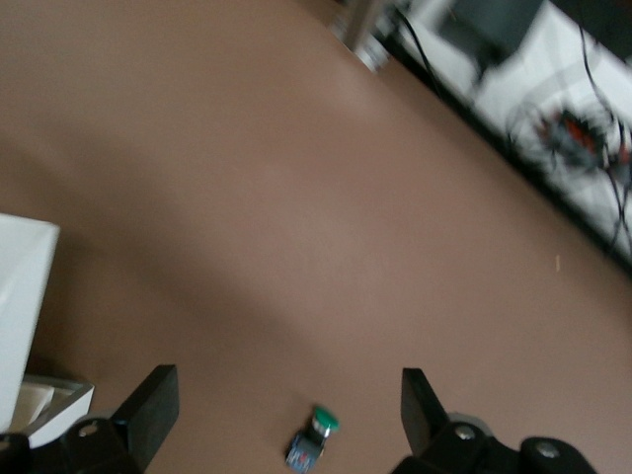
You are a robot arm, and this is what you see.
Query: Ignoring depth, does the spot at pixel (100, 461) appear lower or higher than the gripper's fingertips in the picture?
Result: In the picture, the spot at pixel (100, 461) appears lower than the gripper's fingertips.
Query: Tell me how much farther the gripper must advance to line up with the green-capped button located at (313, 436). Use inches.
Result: 12.0 inches in the pointing direction.
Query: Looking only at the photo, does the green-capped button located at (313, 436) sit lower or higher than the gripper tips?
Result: In the photo, the green-capped button located at (313, 436) appears lower than the gripper tips.
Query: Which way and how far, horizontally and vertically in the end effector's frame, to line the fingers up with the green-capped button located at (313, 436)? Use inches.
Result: It's 0.3 inches to the right and 9.3 inches down.
